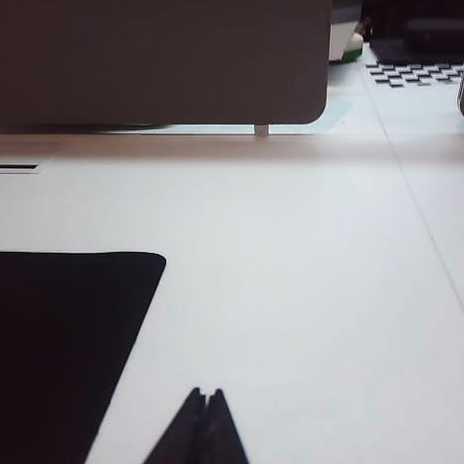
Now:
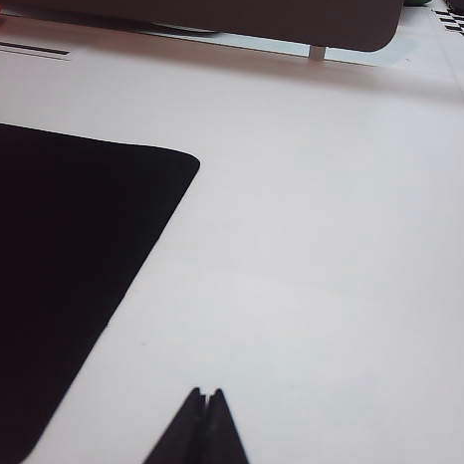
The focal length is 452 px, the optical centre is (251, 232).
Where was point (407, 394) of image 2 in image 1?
[360, 453]
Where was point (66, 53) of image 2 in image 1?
[34, 166]
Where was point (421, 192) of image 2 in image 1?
[362, 255]
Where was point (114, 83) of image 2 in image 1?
[81, 190]
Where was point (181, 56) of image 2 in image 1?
[140, 152]
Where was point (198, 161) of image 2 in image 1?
[164, 258]
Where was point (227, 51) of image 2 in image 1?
[181, 140]
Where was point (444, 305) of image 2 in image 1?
[387, 362]
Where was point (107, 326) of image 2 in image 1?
[99, 435]
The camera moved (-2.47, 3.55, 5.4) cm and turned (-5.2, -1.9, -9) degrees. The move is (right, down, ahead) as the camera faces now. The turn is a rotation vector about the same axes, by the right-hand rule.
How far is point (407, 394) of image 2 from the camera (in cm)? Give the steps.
Same point in image 1: (360, 453)
Lens distortion: small
Corrected for the turn = (360, 453) rotated by (5.2, 1.9, 9) degrees = (339, 420)
Parallax in x = 339 - 407 = -68 px
Pixels from centre = 339 - 251 = 88 px
Depth = (focal length * move right - pixels from centre * move ahead) / parallax = (452 * (-2.47) - 88 * 5.4) / (-68) = (-1116.44 - 475.2) / (-68) = -1591.64 / (-68) = 23.4 cm
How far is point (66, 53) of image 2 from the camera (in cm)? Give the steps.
Same point in image 1: (34, 166)
Lens distortion: small
Corrected for the turn = (34, 166) rotated by (5.2, 1.9, 9) degrees = (64, 92)
Parallax in y = 92 - 53 = 39 px
Pixels from centre = 92 - 232 = -140 px
Depth = (focal length * move down - pixels from centre * move ahead) / parallax = (452 * 3.55 - (-140) * 5.4) / 39 = (1604.6 - (-756)) / 39 = 2360.6 / 39 = 60.5 cm
